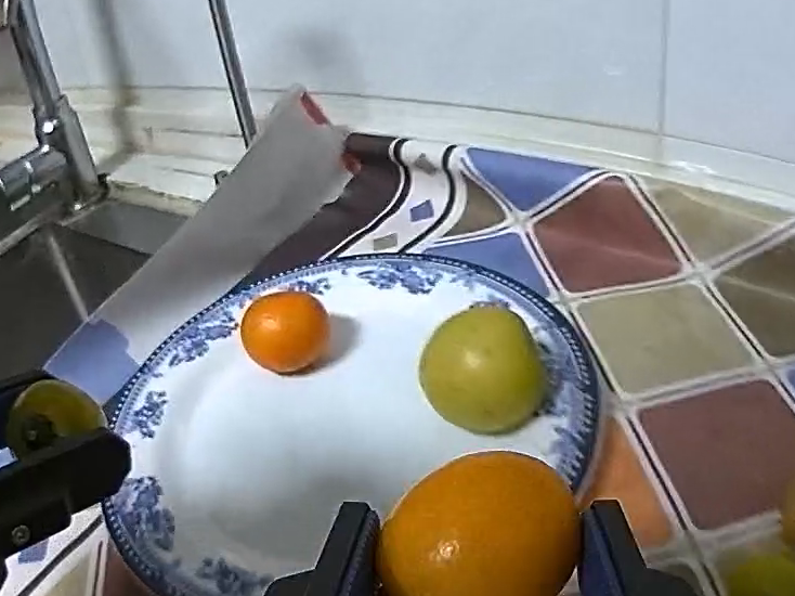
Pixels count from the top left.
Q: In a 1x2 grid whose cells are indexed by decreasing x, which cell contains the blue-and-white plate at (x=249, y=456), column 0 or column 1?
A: Column 1
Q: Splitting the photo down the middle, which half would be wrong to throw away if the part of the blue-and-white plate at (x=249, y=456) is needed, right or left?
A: Left
